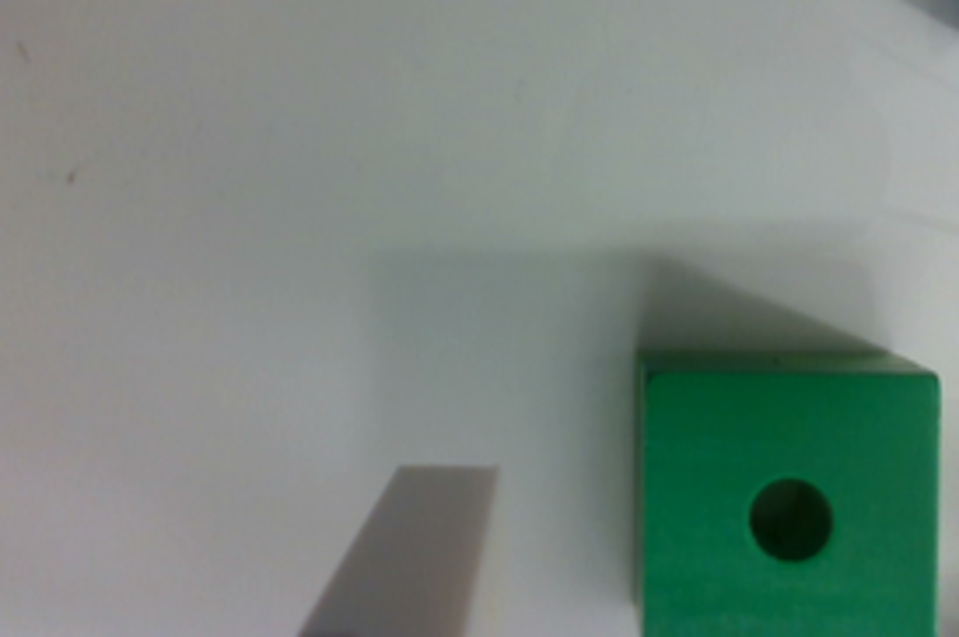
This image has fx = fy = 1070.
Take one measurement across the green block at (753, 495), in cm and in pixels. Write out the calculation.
Real span ~ 5.9 cm
Opposite edges: (642, 495), (936, 495)
Span in the image = 936 - 642 = 294 px
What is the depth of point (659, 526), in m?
0.217
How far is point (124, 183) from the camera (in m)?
0.247
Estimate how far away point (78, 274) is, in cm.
24.7
